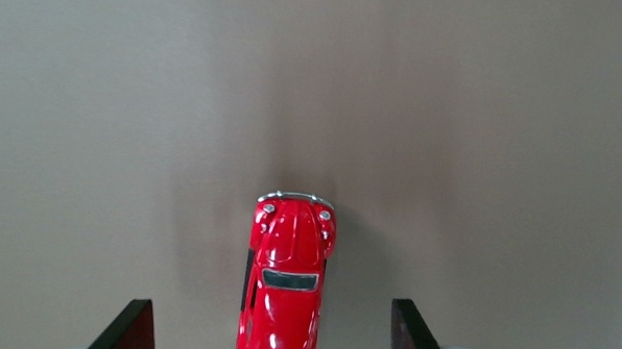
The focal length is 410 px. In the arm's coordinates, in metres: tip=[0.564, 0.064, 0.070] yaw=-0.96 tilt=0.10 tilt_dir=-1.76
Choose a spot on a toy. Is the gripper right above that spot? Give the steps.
Toy: pixel (286, 285)
Spot straight below the gripper: (272, 270)
Error right in the picture ≈ 0.006 m
Error up in the picture ≈ -0.008 m
Picture right, in the arm's axes = (cos(yaw), sin(yaw)) = (cos(-0.96), sin(-0.96)) = (0.574, -0.819)
Picture up, in the arm's axes = (-sin(yaw), cos(yaw)) = (0.819, 0.574)
Move = error right * picture right + error up * picture up = 0.006 * (0.574, -0.819) + (-0.008) * (0.819, 0.574) = (-0.003, -0.010) m
New position = tip + move = (0.564, 0.064) + (-0.003, -0.010) = (0.561, 0.054) m
Length of the move = sqrt((-0.003)^2 + (-0.010)^2) = 0.010 m
Lined up (within 0.02 m)? 0.010 < 0.02, so yes
